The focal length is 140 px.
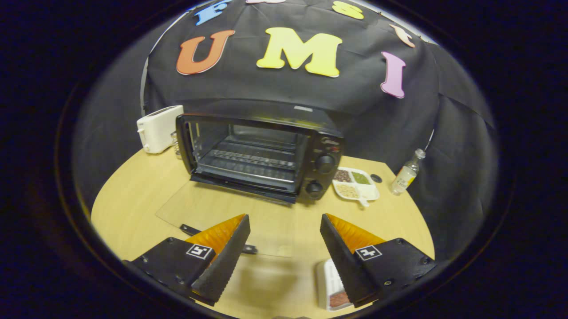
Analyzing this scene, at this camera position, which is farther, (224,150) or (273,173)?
(224,150)

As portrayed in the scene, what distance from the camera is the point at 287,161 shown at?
1.316 feet

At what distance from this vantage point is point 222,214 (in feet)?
0.847

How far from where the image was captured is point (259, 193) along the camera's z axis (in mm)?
304

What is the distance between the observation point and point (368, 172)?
0.489 m

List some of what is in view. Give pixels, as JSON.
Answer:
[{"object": "table", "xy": [133, 199]}]

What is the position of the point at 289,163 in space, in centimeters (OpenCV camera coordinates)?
(0.5, 0.5, 39.8)

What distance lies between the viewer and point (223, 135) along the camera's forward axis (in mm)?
437

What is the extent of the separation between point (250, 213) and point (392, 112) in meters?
0.796

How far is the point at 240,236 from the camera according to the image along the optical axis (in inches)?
4.32

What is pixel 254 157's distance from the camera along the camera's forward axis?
0.401 meters

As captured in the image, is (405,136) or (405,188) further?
(405,136)

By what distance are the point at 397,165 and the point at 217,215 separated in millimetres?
975

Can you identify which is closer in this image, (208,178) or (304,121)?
(304,121)

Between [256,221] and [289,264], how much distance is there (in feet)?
0.404

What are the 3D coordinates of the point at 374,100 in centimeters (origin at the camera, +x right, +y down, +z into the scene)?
(41.3, -33.6, 52.5)

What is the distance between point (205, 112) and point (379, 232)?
1.658ft

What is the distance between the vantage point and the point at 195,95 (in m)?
0.494
